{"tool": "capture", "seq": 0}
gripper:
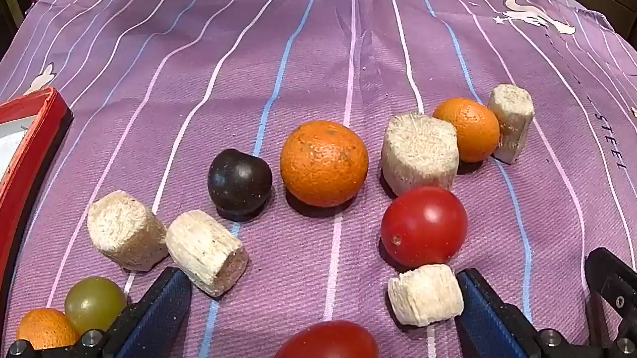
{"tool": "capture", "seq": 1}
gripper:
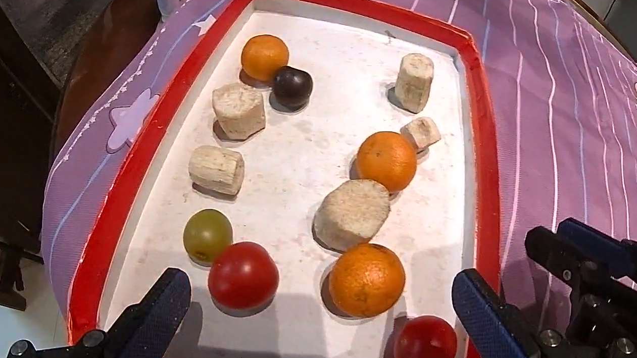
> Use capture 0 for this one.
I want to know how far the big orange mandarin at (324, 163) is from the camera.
approx. 4.5 inches
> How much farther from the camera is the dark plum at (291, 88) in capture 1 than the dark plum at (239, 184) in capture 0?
2.8 inches
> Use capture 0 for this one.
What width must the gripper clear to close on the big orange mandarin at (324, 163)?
approx. 1.4 inches
